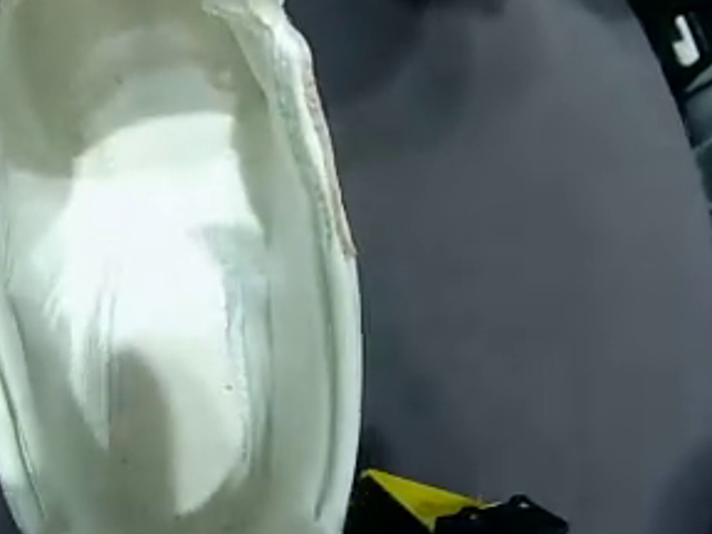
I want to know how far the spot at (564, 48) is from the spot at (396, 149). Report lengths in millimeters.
155 millimetres
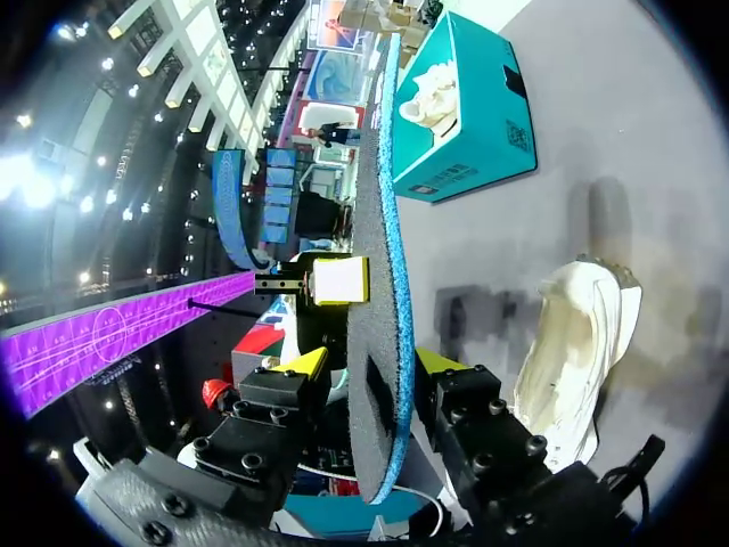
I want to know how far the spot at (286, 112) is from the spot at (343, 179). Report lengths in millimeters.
3318 millimetres
